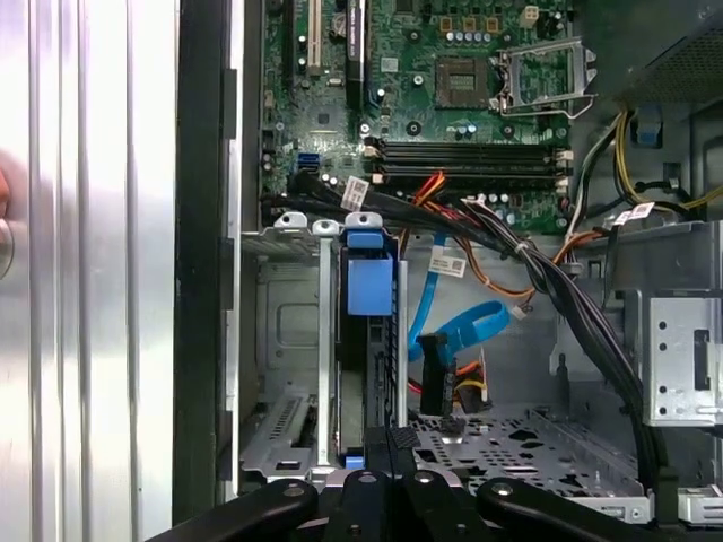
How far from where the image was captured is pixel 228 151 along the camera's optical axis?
19.9 centimetres

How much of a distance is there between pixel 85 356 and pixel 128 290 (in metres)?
0.064

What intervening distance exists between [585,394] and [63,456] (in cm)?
41.6

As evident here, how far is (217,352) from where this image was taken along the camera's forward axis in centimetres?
19.3

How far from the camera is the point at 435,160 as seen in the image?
345 mm

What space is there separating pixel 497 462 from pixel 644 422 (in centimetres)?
9.0

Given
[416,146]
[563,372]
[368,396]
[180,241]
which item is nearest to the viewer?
[180,241]

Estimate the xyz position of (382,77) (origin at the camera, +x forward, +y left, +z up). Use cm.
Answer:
(35.5, -1.9, 15.8)

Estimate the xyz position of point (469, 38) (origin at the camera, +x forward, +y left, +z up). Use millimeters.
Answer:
(349, -87, 186)

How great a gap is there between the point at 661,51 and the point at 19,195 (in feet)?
1.552

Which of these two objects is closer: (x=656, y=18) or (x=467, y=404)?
(x=467, y=404)

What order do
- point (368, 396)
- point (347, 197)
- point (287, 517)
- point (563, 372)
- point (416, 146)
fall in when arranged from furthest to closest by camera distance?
point (416, 146) > point (563, 372) > point (347, 197) > point (368, 396) > point (287, 517)

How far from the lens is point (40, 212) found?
0.364 m

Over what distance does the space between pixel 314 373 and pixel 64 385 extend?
0.672ft

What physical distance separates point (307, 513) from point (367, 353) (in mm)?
115

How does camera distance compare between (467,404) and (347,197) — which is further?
(347,197)

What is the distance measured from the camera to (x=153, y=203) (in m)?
0.367

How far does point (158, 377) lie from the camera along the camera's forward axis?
36.6 centimetres

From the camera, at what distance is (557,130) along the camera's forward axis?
0.355 meters

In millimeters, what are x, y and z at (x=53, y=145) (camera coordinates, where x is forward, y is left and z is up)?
(364, 251, 108)

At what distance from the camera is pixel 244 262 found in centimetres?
31.4

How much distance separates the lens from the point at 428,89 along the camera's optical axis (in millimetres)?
355

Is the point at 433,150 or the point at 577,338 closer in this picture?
the point at 577,338
